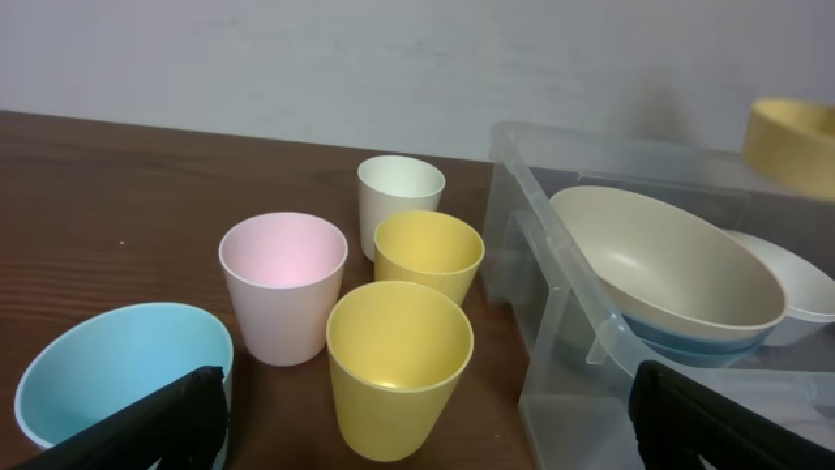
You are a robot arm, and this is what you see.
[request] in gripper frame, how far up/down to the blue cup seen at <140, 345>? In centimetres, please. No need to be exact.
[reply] 7 cm down.
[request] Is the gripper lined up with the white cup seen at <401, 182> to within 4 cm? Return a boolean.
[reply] False
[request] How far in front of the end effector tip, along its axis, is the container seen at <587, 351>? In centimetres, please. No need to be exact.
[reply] 8 cm.
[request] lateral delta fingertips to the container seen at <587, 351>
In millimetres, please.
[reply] 79 mm right.
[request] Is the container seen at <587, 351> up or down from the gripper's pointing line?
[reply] Down.
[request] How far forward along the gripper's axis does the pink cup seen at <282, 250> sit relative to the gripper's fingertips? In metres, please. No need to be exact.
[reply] 0.19 m.
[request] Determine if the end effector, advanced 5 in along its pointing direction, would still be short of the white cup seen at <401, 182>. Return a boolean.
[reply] True
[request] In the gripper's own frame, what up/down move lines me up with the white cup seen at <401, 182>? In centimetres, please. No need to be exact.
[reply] 5 cm down.
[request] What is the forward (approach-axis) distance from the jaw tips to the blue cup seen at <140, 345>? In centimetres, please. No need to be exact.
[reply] 9 cm.
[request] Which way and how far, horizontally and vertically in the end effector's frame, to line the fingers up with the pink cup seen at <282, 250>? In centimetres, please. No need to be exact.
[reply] 10 cm left, then 7 cm down.
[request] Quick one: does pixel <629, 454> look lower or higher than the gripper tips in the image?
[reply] Lower.
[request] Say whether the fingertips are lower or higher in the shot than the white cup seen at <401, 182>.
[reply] Lower.
